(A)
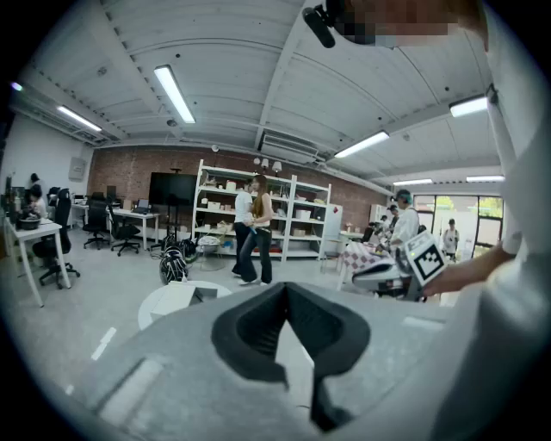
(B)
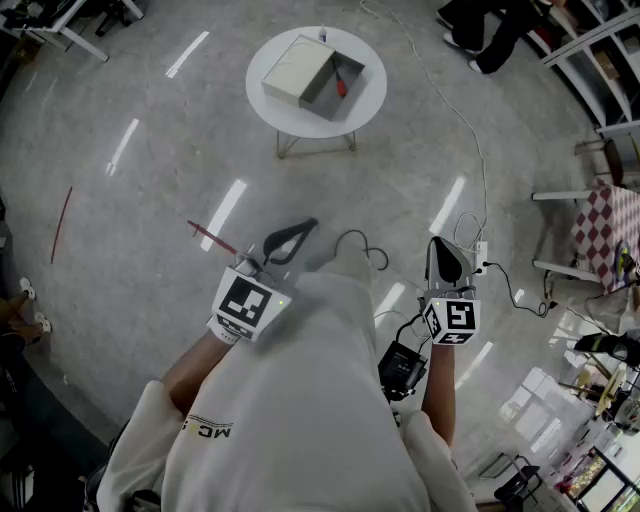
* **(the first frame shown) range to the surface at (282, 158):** 3.26m.
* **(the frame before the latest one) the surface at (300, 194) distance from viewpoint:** 3.55m.
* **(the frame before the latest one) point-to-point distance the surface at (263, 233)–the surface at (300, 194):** 2.18m.
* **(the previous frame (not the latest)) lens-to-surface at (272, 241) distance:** 3.45m.
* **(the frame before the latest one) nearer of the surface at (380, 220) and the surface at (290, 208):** The surface at (290, 208).
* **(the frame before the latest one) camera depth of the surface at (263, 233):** 1.71m.
